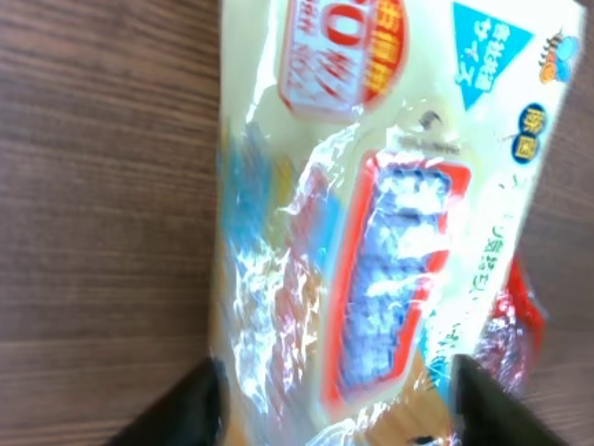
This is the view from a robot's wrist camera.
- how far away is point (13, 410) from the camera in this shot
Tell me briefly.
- The depth of point (13, 410) is 0.16 m.
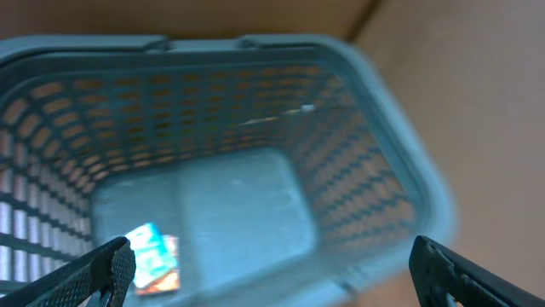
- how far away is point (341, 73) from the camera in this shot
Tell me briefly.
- The depth of point (341, 73) is 0.39 m.
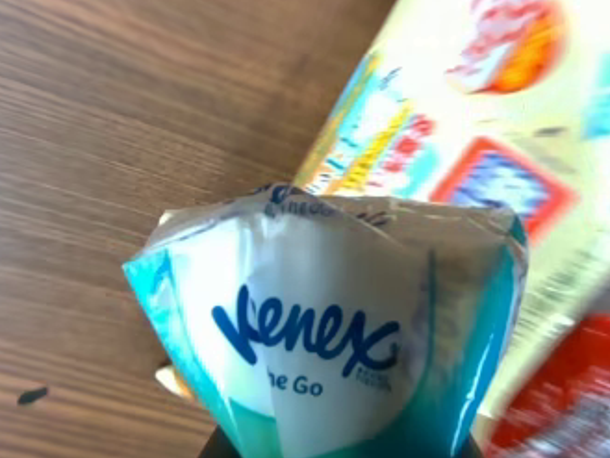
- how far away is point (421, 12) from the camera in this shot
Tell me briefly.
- The depth of point (421, 12) is 0.18 m.
